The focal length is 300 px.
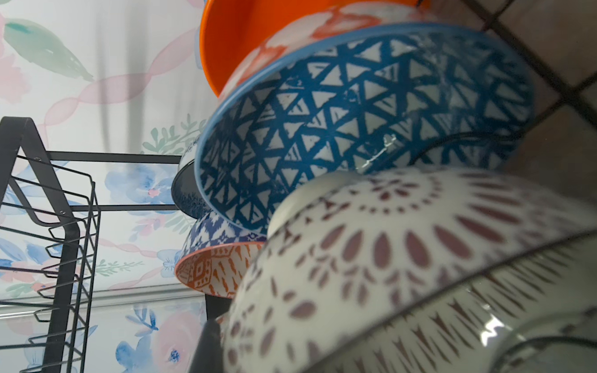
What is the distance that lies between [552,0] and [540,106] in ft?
0.100

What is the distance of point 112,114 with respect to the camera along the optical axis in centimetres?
34.3

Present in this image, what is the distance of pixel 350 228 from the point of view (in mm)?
73

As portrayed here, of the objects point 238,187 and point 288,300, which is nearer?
point 288,300

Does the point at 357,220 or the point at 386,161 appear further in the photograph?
the point at 386,161

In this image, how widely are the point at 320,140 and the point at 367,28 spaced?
9.7 cm

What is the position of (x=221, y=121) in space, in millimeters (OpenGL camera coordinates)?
(-25, 20, -94)

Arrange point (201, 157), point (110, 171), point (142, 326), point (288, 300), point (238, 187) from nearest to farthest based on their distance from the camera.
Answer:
point (288, 300) → point (201, 157) → point (238, 187) → point (110, 171) → point (142, 326)

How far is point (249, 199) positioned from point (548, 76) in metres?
0.113

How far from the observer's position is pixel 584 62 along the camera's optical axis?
0.103 metres

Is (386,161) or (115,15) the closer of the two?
(386,161)

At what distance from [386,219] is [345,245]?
10 mm

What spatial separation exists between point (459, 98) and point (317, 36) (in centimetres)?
7.6

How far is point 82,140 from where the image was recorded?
1.174 feet

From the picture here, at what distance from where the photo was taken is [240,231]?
0.176 metres

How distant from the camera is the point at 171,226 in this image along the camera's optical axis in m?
0.569

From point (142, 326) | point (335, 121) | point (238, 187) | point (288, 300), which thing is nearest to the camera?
point (288, 300)

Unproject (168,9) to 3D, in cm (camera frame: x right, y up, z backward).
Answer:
(-13.2, 17.1, -27.9)

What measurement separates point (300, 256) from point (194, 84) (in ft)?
1.103

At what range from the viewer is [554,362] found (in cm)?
13.0

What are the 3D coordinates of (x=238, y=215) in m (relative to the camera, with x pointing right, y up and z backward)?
(-0.030, -0.013, -0.144)

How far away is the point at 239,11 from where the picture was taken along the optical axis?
14.7 centimetres

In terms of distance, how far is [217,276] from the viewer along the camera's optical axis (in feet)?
0.828
